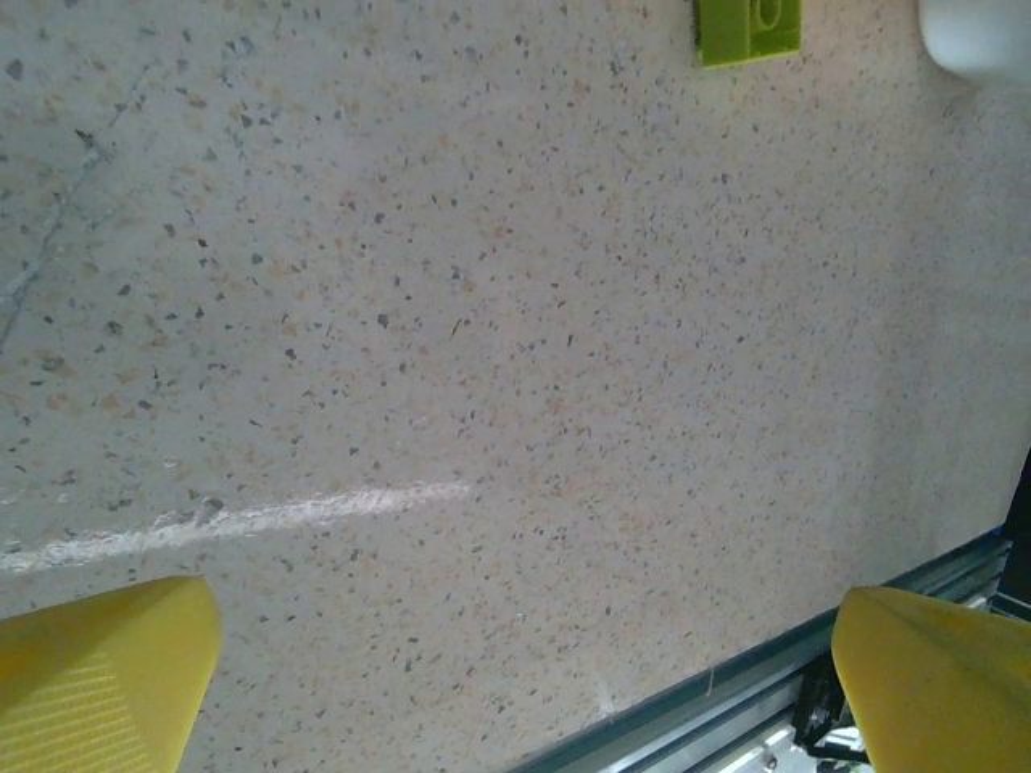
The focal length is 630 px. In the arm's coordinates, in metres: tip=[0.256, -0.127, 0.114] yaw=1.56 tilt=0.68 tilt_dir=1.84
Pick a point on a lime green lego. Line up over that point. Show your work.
Lime green lego: pixel (735, 31)
Spot straight below the gripper: (293, 420)
Error right in the picture ≈ 0.152 m
Error up in the picture ≈ 0.113 m
Picture right, in the arm's axes = (cos(yaw), sin(yaw)) = (cos(1.56), sin(1.56)) = (0.011, 1.000)
Picture up, in the arm's axes = (-sin(yaw), cos(yaw)) = (-1.000, 0.011)
Move = error right × picture right + error up × picture up = 0.152 × (0.011, 1.000) + 0.113 × (-1.000, 0.011) = (-0.111, 0.153) m
New position = tip + move = (0.256, -0.127) + (-0.111, 0.153) = (0.145, 0.026) m
Distance to move = √((-0.111)² + 0.153²) = 0.189 m
Lined up to begin with (within 0.02 m)? 0.189 ≥ 0.02, so no
